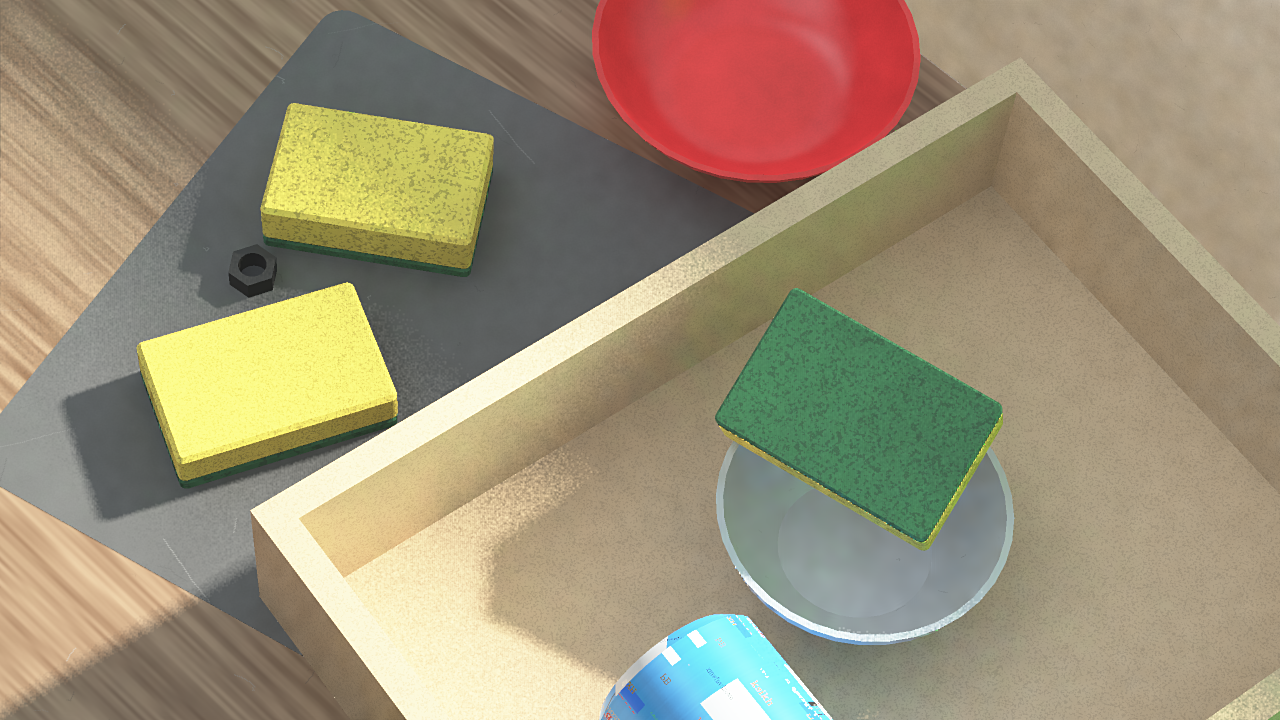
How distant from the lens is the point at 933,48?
1933 millimetres

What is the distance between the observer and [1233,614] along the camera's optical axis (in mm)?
1276

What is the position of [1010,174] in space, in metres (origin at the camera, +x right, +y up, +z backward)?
(0.167, 0.084, -1.364)

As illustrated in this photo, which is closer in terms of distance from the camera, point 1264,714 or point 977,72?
point 1264,714

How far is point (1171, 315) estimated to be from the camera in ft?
4.292

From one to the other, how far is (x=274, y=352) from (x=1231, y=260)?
0.759 metres

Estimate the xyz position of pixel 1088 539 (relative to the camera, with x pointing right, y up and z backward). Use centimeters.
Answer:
(19.1, -7.7, -129.1)

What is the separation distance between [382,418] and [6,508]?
16.2 centimetres

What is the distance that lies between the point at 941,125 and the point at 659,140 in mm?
133

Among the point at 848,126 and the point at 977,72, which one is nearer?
the point at 848,126

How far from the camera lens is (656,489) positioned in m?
1.291

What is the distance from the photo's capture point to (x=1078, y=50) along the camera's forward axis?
1823 mm

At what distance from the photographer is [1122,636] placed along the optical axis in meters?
1.267

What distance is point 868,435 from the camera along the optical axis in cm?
121.6

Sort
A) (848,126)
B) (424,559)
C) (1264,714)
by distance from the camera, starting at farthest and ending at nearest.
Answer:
(848,126) → (424,559) → (1264,714)

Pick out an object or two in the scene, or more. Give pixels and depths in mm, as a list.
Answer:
- sponge (860, 418): 1218 mm

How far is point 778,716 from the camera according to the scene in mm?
1156

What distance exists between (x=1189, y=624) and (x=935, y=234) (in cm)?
21.7
